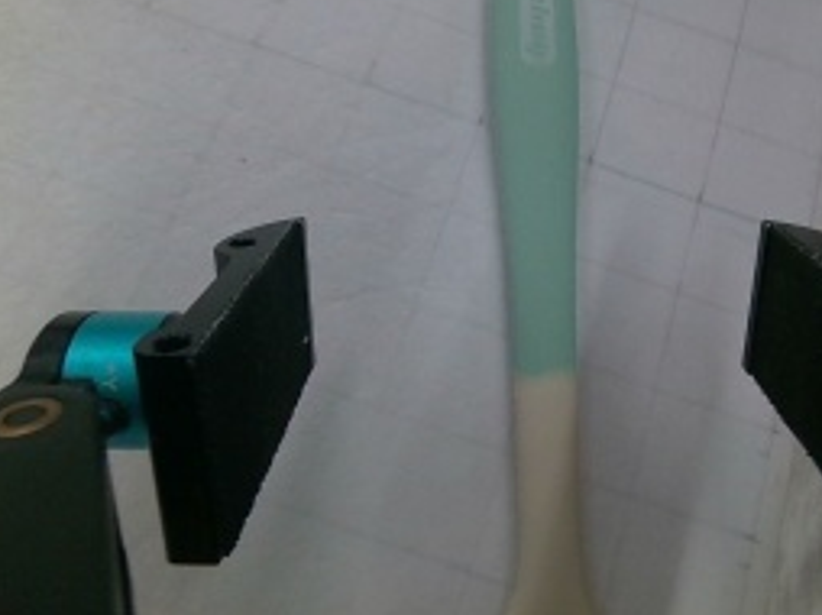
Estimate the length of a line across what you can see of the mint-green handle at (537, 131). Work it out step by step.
True size ≈ 1.7 cm
Edges: (494, 134), (578, 130)
Apparent size = sqrt((578 - 494)^2 + (134 - 130)^2) = 84 px
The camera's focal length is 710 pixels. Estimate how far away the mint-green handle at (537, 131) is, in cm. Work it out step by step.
Distance = focal length * true size / apparent size = 710 * 1.7 / 84 = 14.4 cm
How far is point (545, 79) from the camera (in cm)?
14.2
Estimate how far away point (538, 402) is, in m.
0.12
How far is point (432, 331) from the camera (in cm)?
13.0
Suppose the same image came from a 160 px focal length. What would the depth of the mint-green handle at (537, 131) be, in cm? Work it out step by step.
Distance = focal length * true size / apparent size = 160 * 1.7 / 84 = 3.2 cm
